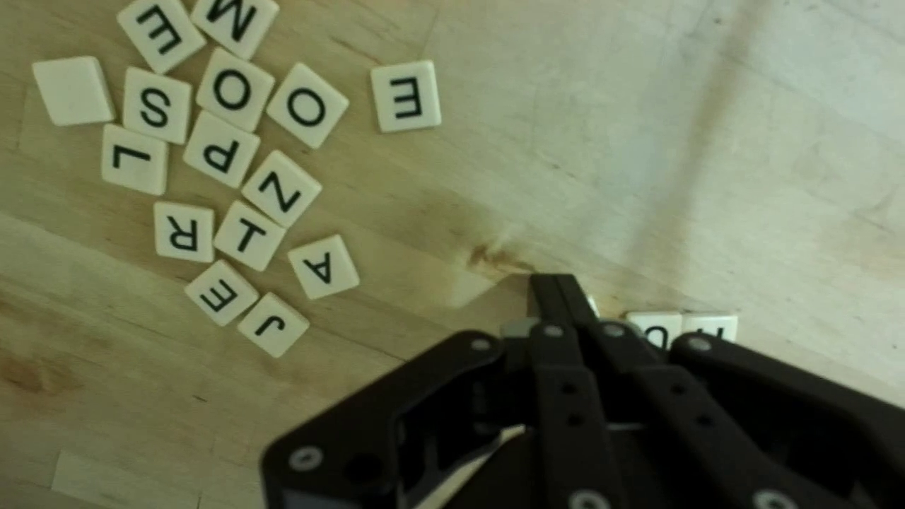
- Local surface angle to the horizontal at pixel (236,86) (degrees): 0 deg
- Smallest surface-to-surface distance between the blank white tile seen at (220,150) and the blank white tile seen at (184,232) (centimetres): 1.1 centimetres
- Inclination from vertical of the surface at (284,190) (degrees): 89 deg
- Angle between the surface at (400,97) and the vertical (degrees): 90 deg
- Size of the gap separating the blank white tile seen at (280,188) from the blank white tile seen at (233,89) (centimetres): 0.8 centimetres
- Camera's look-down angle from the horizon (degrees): 69 deg
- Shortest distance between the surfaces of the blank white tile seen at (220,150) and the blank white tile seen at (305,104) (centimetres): 0.8 centimetres
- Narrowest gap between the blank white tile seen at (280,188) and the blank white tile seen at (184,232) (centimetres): 1.3 centimetres
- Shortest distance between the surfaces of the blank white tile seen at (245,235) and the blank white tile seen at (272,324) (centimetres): 1.0 centimetres
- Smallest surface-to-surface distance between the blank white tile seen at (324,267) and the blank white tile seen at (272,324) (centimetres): 0.8 centimetres
